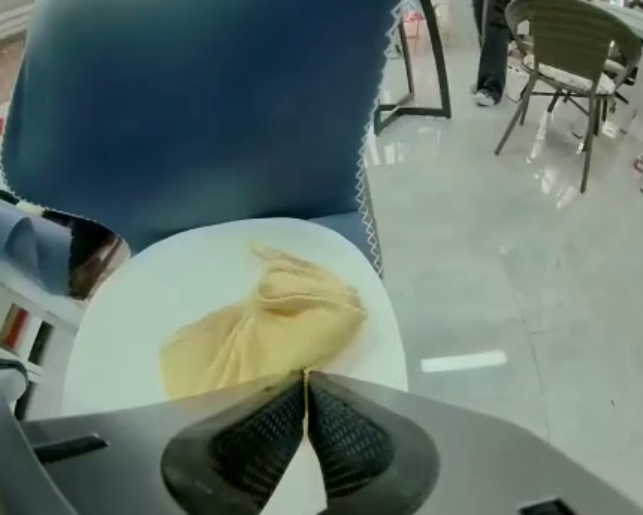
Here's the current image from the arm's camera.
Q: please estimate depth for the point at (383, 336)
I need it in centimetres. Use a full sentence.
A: The z-distance from the camera to the point at (383, 336) is 13.5 cm.
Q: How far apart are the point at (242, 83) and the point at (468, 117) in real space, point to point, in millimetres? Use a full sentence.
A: The actual distance between the point at (242, 83) and the point at (468, 117) is close to 1542 mm.
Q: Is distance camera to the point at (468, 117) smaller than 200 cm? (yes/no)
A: yes
